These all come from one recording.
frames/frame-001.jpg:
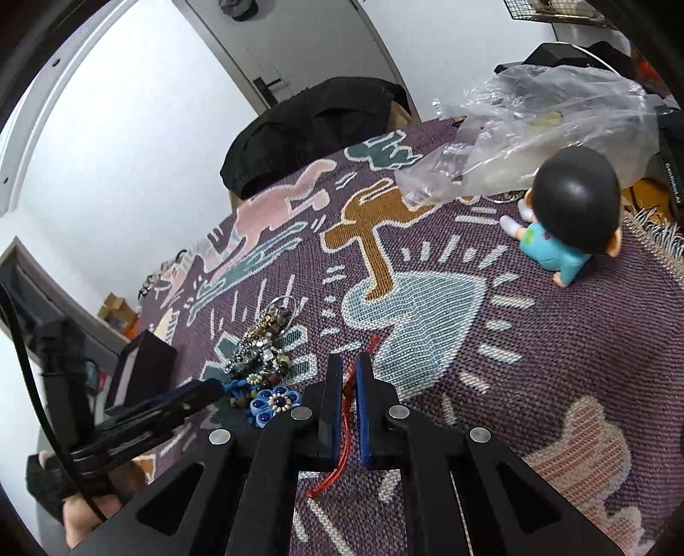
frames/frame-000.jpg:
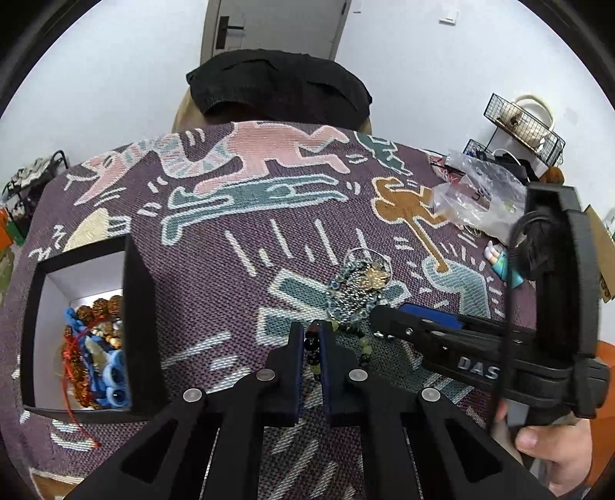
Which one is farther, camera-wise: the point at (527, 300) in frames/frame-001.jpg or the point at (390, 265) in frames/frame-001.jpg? the point at (390, 265) in frames/frame-001.jpg
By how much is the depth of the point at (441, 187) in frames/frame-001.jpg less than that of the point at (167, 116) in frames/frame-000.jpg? 84.5cm
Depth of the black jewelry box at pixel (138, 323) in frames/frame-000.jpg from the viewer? 11.4cm
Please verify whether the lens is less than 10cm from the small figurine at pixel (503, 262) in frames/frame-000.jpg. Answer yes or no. no
